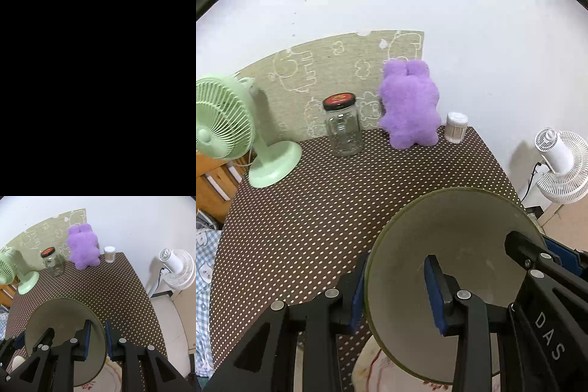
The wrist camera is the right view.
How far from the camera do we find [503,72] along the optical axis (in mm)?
377

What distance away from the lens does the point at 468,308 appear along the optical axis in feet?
0.192

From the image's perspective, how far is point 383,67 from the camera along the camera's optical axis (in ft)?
1.230

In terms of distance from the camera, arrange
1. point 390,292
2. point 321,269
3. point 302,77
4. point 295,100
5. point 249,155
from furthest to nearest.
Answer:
point 249,155
point 295,100
point 302,77
point 321,269
point 390,292

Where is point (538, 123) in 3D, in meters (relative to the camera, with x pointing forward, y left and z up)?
(0.516, -0.563, 0.297)

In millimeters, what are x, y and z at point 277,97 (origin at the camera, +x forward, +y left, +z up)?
(373, 303, 267)

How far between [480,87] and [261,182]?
0.636 meters

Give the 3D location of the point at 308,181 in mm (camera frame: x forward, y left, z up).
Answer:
(380, 184, 34)

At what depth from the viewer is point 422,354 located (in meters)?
0.076

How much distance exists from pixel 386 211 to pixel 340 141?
18.2cm

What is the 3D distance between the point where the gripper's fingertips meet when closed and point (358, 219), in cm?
20.0

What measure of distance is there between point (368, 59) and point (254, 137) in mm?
321

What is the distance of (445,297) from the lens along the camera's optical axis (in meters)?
0.068

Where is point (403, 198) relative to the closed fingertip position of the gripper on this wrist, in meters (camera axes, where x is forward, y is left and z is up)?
(0.217, -0.018, 0.040)

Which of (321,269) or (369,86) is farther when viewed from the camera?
(369,86)

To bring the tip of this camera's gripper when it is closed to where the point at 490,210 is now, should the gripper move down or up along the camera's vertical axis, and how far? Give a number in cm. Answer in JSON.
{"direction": "up", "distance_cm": 3.6}

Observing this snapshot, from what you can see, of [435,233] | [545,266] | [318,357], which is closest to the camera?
[318,357]

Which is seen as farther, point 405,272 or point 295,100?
point 295,100

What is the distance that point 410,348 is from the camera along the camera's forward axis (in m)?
0.077

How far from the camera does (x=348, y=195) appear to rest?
13.86 inches

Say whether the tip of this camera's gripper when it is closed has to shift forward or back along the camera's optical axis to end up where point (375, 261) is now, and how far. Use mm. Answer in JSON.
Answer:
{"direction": "back", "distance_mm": 33}

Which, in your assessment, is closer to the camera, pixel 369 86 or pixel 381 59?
pixel 381 59

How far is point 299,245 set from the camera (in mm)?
287

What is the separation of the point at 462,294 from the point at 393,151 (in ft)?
1.296

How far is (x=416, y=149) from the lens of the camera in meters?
0.436

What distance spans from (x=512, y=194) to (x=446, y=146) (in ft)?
0.656

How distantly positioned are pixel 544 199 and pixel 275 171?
150.1 cm
